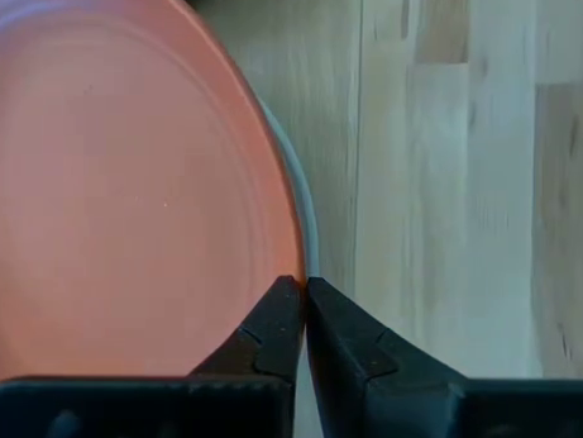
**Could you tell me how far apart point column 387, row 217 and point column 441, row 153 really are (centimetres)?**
Estimated: 6.2 centimetres.

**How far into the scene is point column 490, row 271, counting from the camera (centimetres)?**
It's 30.1 centimetres away.

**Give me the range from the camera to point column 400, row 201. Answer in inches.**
Point column 400, row 201 sits about 12.5 inches away.

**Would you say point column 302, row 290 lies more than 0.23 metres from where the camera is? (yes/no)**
No.

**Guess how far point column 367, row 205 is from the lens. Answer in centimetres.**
It's 32.3 centimetres away.

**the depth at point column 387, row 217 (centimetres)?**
31.9 centimetres or so.

